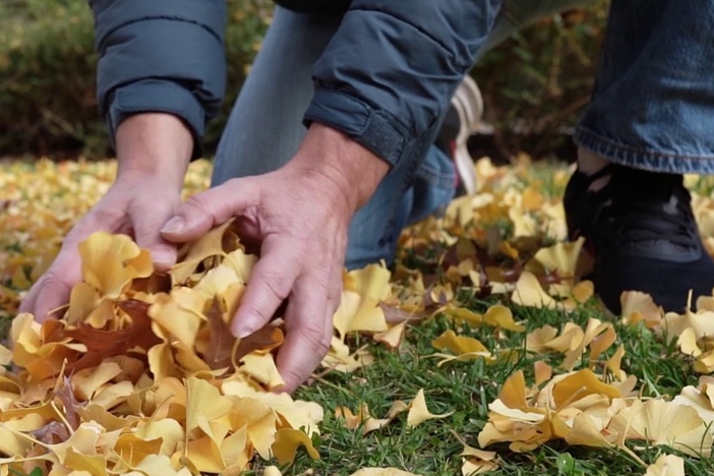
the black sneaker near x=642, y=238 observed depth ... 105 cm.
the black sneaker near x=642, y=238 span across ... 11 cm.
